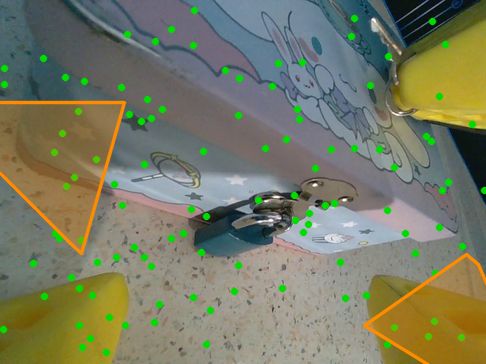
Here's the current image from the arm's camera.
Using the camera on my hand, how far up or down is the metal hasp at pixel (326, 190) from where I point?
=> Up 0.029 meters.
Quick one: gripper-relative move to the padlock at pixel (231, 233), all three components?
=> Left 0.006 meters, then up 0.003 meters, then forward 0.024 meters.
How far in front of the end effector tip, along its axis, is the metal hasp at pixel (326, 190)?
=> 0.013 meters.
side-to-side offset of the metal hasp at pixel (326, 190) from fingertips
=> Right 0.024 meters.
